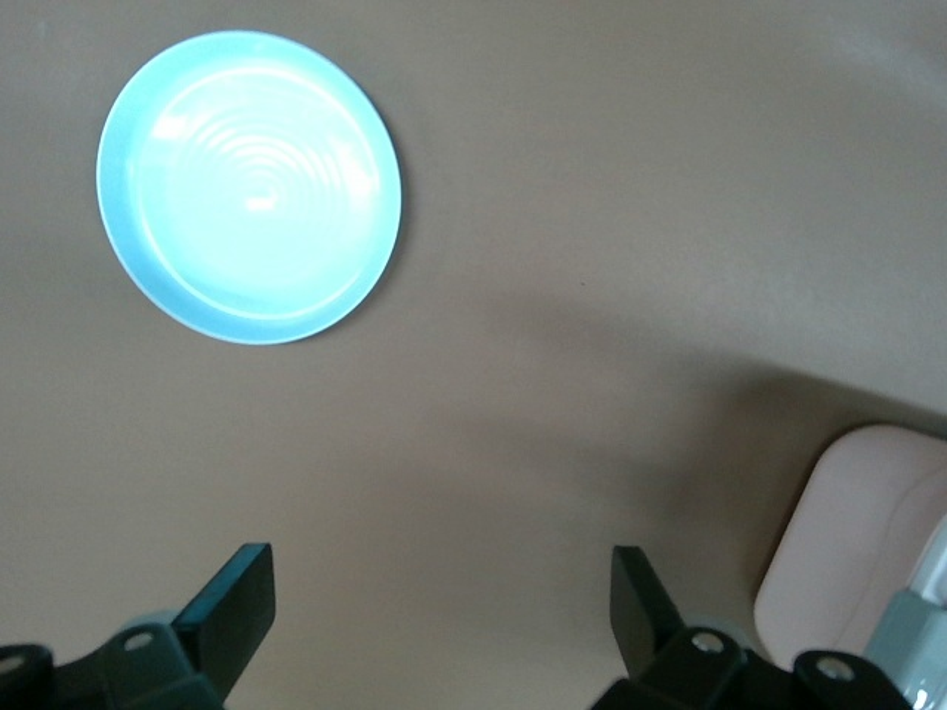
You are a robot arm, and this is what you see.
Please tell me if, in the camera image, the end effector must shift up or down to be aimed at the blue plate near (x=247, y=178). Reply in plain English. Up, in the image.
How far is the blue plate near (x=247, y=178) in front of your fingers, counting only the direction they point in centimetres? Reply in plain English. It's 21.1 cm.
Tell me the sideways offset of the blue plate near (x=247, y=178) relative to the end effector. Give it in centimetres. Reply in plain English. From here, 13.6 cm to the left.
